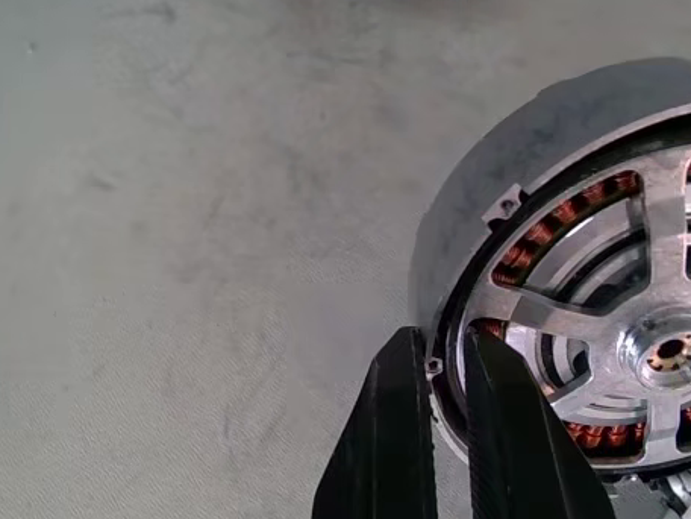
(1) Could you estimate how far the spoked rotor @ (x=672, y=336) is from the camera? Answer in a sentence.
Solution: From the lens, the spoked rotor @ (x=672, y=336) is about 0.089 meters away.
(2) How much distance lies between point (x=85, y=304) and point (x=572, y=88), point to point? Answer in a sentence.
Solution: distance from point (x=85, y=304) to point (x=572, y=88) is roughly 0.149 meters
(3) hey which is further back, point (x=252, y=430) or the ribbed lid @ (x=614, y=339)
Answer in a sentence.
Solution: Of point (x=252, y=430) and the ribbed lid @ (x=614, y=339), the more distant from the viewpoint is point (x=252, y=430).
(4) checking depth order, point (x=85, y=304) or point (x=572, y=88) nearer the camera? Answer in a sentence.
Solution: Checking point (x=85, y=304) against point (x=572, y=88), the one with less depth is point (x=572, y=88).
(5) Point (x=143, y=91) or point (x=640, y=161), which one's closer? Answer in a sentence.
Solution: Between point (x=640, y=161) and point (x=143, y=91), the one closer to the camera is point (x=640, y=161).
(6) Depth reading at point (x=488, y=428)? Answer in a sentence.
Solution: Seen from the camera, point (x=488, y=428) lies at a depth of 0.077 meters.
